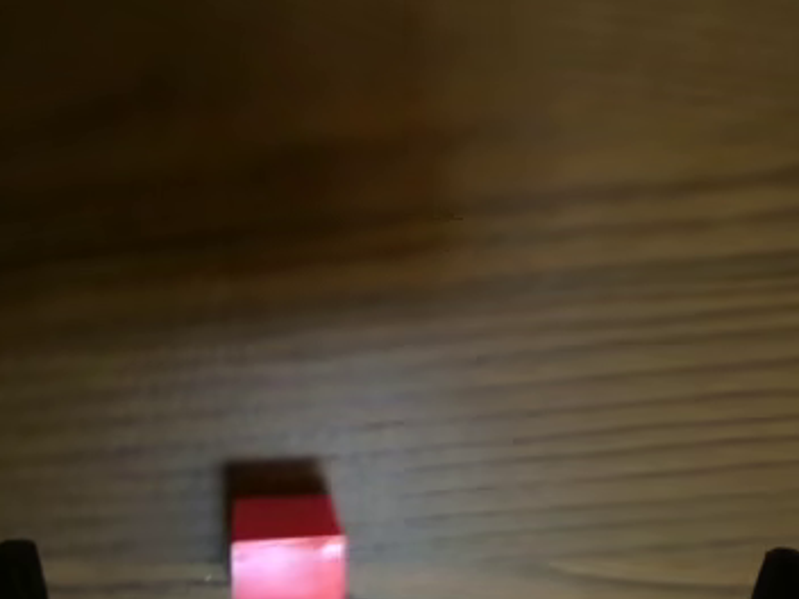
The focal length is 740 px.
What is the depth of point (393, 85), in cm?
18.4
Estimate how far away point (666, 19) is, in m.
0.19
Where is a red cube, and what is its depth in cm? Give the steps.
Position in the image: (284, 525)
Endpoints: (231, 572), (343, 569)
Size in pixels = √((343 - 231)² + (572 - 569)²) = 112 px
Physical size ≈ 2.6 cm
Depth = focal length × physical size / size in pixels = 740 × 2.6 / 112 = 17.2 cm
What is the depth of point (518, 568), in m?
0.21
